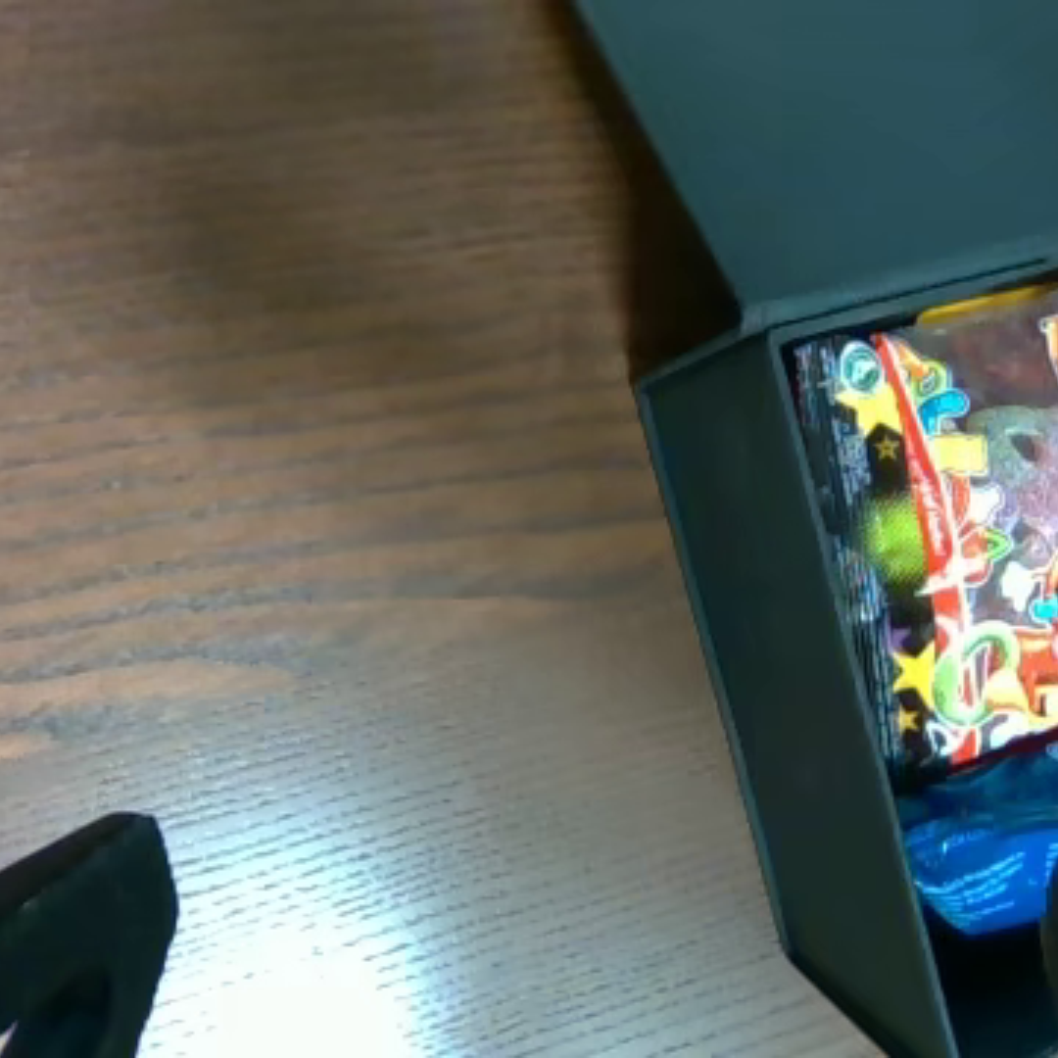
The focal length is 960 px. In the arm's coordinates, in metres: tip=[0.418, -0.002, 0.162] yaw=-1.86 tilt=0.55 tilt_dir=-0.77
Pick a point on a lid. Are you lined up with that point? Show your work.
Lid: at (909, 145)
Where the gripper would land: (423, 671)
Error right in the picture ~ 0.105 m
Error up in the picture ~ 0.131 m
Picture right, in the arm's axes = (cos(yaw), sin(yaw)) = (cos(-1.86), sin(-1.86)) = (-0.285, -0.958)
Picture up, in the arm's axes = (-sin(yaw), cos(yaw)) = (0.958, -0.285)
Move = error right * picture right + error up * picture up = 0.105 * (-0.285, -0.958) + 0.131 * (0.958, -0.285) = (0.096, -0.138) m
Goal = tip + move = (0.418, -0.002) + (0.096, -0.138) = (0.514, -0.140) m
Distance to move = sqrt(0.096**2 + (-0.138)**2) = 0.168 m
Lined up (within 0.02 m)? 0.168 >= 0.02, so no
